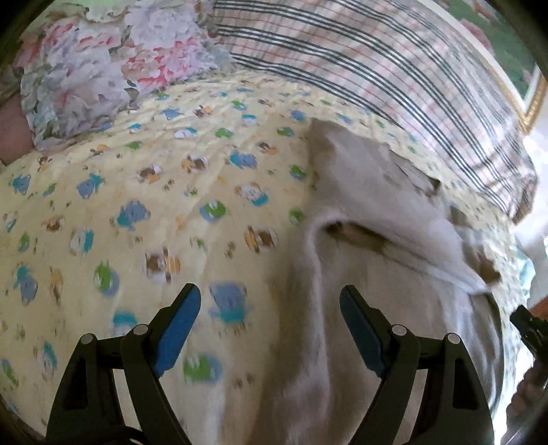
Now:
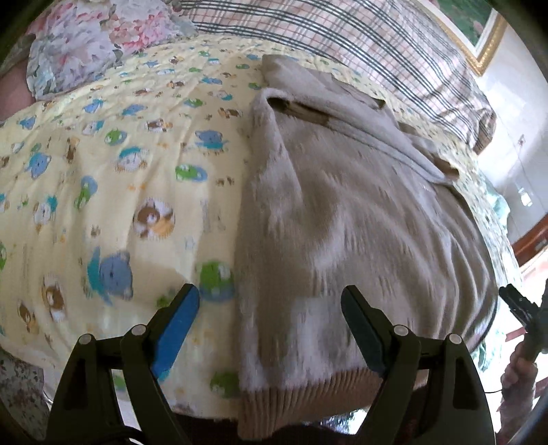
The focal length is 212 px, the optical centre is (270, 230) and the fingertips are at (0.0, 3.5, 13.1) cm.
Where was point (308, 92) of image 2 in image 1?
[368, 205]
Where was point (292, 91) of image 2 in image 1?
[347, 204]
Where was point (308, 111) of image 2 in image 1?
[363, 233]
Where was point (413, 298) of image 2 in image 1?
out of view
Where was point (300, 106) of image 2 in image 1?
[355, 227]
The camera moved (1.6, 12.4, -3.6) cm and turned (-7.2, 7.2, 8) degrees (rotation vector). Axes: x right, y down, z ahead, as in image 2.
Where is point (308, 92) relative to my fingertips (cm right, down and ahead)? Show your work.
In image 1: (368, 205)
Lens distortion: too large to triangulate
Estimated depth ~ 24.9 cm
Right of the camera ~ 5.4 cm
Down from the camera ~ -19.3 cm
From the fingertips = (right, down, depth) - fingertips = (5.4, -19.3, 24.9) - (0.0, 3.5, 13.1) = (5.4, -22.8, 11.8) cm
Between the fingers? no
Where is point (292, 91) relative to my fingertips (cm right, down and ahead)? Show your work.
In image 1: (347, 204)
Lens distortion: too large to triangulate
Estimated depth ~ 24.1 cm
Right of the camera ~ 3.0 cm
Down from the camera ~ -18.7 cm
From the fingertips = (right, down, depth) - fingertips = (3.0, -18.7, 24.1) - (0.0, 3.5, 13.1) = (3.0, -22.2, 11.0) cm
Between the fingers? no
